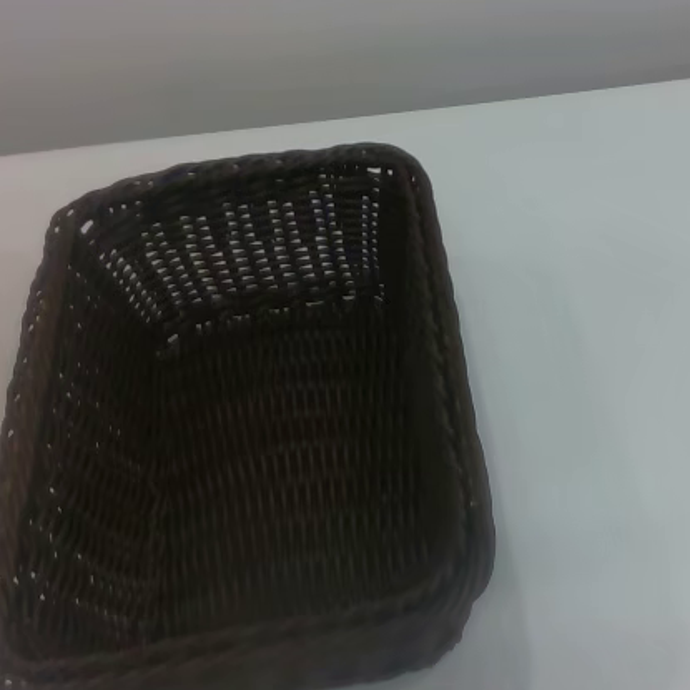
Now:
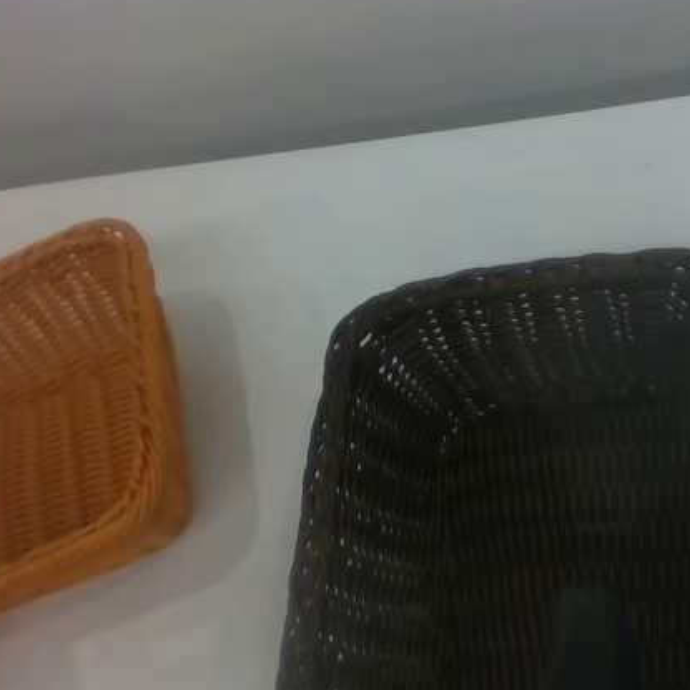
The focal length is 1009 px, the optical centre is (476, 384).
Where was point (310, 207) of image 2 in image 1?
[17, 190]
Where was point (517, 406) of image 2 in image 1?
[231, 317]
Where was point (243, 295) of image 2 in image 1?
out of view
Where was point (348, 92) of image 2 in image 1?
[56, 115]
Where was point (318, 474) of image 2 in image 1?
[38, 317]
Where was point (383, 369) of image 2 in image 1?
[102, 257]
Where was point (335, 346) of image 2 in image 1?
[55, 229]
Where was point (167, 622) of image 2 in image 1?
out of view
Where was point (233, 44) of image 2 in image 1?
out of view
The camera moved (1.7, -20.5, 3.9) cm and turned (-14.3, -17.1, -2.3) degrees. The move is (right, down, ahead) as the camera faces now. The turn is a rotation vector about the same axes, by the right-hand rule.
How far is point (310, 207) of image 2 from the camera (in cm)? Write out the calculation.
In image 1: (17, 190)
Lens distortion: small
Corrected for the turn = (17, 190) rotated by (14.3, 17.1, 2.3) degrees = (338, -75)
Disparity in y = -75 - 207 = -282 px
Pixels from centre = -75 - 384 = -459 px
Depth = (focal length * move down - pixels from centre * move ahead) / disparity = (1009 * (-20.5) - (-459) * 3.9) / (-282) = (-20684.5 - (-1790.1)) / (-282) = -18894.4 / (-282) = 67.0 cm
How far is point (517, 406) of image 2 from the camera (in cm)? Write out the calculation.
In image 1: (231, 317)
Lens distortion: small
Corrected for the turn = (231, 317) rotated by (14.3, 17.1, 2.3) degrees = (542, 54)
Disparity in y = 54 - 406 = -352 px
Pixels from centre = 54 - 384 = -330 px
Depth = (focal length * move down - pixels from centre * move ahead) / disparity = (1009 * (-20.5) - (-330) * 3.9) / (-352) = (-20684.5 - (-1287)) / (-352) = -19397.5 / (-352) = 55.1 cm
